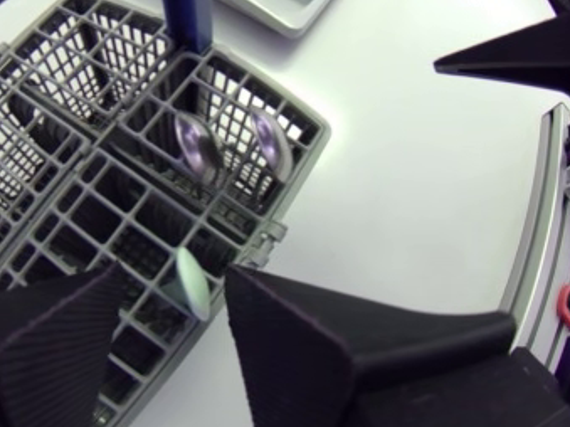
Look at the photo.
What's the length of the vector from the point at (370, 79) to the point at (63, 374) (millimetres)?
~324 mm

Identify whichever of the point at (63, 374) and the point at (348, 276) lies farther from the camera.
Farther: the point at (348, 276)

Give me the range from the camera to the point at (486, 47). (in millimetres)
I'd say 126 mm.

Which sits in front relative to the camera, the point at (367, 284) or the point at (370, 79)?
That would be the point at (367, 284).

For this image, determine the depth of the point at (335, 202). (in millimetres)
Roughly 282 mm from the viewpoint.

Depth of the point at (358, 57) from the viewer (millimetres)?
Estimated at 325 mm.

